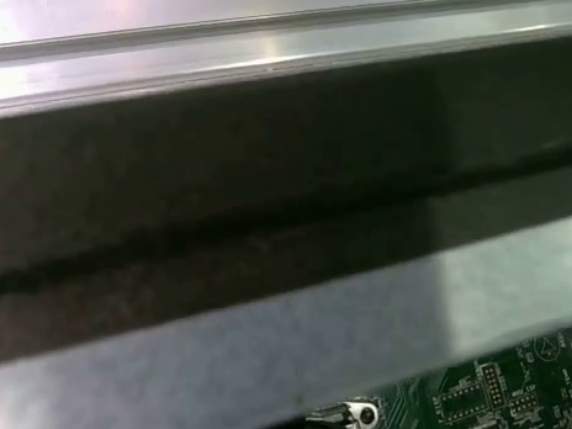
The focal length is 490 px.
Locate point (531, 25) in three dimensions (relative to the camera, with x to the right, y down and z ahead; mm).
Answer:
(122, -94, 251)

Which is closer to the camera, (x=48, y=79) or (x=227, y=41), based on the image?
(x=48, y=79)

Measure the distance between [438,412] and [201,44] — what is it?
0.573ft

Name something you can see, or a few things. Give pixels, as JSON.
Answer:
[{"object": "dark case wall", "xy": [218, 212]}]

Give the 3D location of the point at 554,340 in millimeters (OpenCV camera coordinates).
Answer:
(111, 53, 213)

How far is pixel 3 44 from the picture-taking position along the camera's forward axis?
178 millimetres

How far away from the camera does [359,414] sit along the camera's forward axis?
0.599ft

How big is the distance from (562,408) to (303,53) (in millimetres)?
183

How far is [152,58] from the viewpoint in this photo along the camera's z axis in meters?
0.196

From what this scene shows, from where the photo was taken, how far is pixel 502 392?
0.663 ft

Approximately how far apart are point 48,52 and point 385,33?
14.7 cm

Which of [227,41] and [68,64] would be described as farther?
[227,41]

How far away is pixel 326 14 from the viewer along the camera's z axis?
22.0 cm

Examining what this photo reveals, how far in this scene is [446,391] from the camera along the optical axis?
0.195 metres

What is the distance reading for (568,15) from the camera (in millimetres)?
258

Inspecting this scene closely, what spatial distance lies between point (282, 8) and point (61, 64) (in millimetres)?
98

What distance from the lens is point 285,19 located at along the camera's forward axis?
21.4 cm
